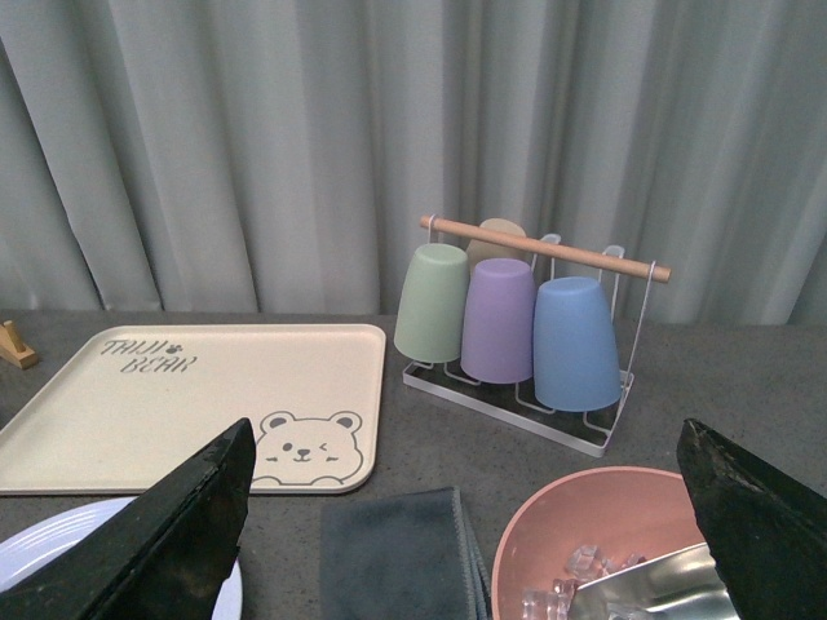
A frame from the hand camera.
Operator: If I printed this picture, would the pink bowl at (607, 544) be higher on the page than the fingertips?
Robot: no
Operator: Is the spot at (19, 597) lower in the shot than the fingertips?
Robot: yes
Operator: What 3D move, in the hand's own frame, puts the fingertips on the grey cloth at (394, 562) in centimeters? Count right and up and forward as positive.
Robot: -2.3, -28.6, +16.7
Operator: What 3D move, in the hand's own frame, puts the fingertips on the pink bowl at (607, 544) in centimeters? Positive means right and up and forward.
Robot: +12.9, -25.2, +15.8
